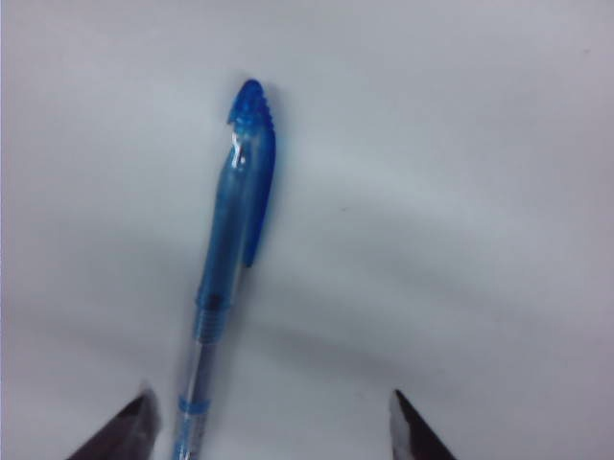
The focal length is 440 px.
Query: What is the forward (approach-axis) distance from the jaw tips to the pen at (244, 182)? No need to be exact. Answer in a sentence.
Result: Along the gripper's pointing direction, the pen at (244, 182) lies ahead of the fingertips by 53 millimeters.
Query: How much left-right adjustment before the fingers are lined up with the pen at (244, 182)? No need to be exact. Answer in a sentence.
Result: Taken left-right from the claw, the pen at (244, 182) is located 12 millimeters to the left.
Query: Determine the vertical component, in the gripper camera image, of the pen at (244, 182)'s offset from the gripper's pointing line. No need to be exact. Answer in a sentence.
Result: Relative to where the jaws point in the wrist view, the pen at (244, 182) is 27 millimeters up.
